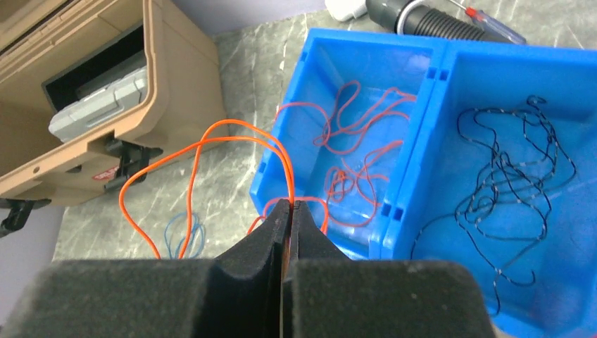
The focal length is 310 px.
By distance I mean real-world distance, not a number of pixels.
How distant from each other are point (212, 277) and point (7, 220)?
2.026 ft

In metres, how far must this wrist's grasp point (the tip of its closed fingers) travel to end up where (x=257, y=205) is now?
0.208

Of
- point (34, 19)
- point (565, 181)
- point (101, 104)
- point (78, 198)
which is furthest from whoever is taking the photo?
point (78, 198)

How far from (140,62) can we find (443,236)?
51.9 cm

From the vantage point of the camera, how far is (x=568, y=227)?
0.273 m

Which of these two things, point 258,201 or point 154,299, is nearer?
point 154,299

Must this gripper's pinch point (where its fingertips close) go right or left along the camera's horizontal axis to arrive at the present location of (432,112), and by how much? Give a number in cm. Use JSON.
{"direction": "right", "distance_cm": 12.3}

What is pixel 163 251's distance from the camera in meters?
0.515

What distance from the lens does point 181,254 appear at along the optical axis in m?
0.481

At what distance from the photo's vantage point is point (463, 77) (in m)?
0.313

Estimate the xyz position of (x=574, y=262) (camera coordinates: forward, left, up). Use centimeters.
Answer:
(24.2, -21.6, -7.6)

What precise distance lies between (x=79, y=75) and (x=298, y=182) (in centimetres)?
44.7

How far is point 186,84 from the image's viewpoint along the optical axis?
0.421m

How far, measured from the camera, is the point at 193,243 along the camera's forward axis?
1.621 ft

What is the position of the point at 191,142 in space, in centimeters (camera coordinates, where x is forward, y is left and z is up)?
(46.3, 17.1, 3.8)

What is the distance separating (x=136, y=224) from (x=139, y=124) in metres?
0.280

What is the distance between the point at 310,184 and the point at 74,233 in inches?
20.90

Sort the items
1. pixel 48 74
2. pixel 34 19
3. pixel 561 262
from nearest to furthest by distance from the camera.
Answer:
pixel 561 262 → pixel 34 19 → pixel 48 74

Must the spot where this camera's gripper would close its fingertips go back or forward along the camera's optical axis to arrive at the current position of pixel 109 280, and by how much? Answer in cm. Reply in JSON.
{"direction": "back", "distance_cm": 11.8}

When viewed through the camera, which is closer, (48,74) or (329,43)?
(329,43)

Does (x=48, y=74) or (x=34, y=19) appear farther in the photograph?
(x=48, y=74)

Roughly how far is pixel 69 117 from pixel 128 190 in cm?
18.1

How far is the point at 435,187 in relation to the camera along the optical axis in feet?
1.183

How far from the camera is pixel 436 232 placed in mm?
349

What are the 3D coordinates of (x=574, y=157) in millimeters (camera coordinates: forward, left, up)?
(309, -276, 10)

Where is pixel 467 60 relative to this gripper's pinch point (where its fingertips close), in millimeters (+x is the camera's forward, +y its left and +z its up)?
(137, -160, 120)

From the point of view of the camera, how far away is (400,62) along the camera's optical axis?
33.2cm
